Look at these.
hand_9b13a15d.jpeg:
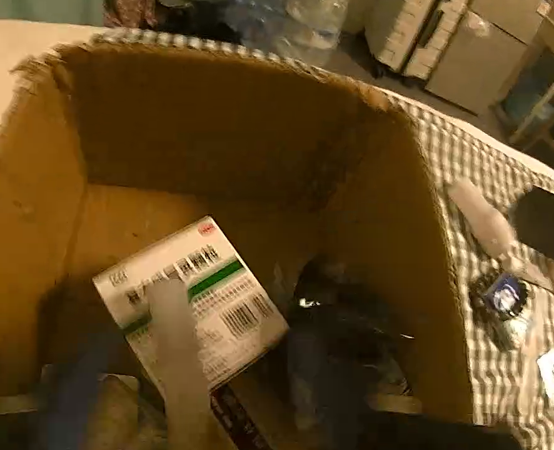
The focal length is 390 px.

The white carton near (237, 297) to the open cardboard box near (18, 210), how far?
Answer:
Measured in 3D, the distance from the white carton near (237, 297) to the open cardboard box near (18, 210) is 4.6 inches.
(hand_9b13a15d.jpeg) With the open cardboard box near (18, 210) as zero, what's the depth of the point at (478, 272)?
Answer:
The depth gap between the open cardboard box near (18, 210) and the farther point at (478, 272) is 8.5 inches.
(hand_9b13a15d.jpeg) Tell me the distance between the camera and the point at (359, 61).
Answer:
Looking through the camera, the point at (359, 61) is about 64.5 inches away.
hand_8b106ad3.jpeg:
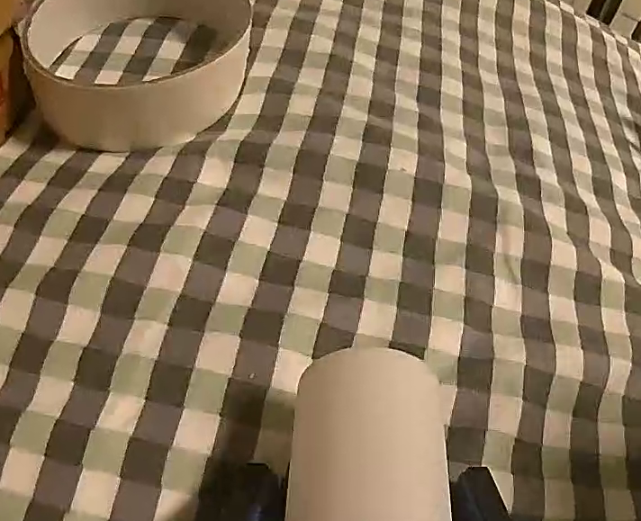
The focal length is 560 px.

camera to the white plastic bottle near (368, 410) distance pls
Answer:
As far as I can tell, the white plastic bottle near (368, 410) is 4.0 inches from the camera.
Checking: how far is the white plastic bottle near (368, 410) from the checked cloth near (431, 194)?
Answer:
The distance separating the white plastic bottle near (368, 410) and the checked cloth near (431, 194) is roughly 3.6 inches.
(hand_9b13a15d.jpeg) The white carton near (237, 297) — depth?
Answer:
The z-distance from the camera to the white carton near (237, 297) is 7.2 inches.
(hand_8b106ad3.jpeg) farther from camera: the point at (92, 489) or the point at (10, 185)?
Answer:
Of the point at (92, 489) and the point at (10, 185), the one farther from the camera is the point at (10, 185).
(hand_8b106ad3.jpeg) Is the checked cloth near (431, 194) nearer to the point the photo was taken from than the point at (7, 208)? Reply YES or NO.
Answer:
NO
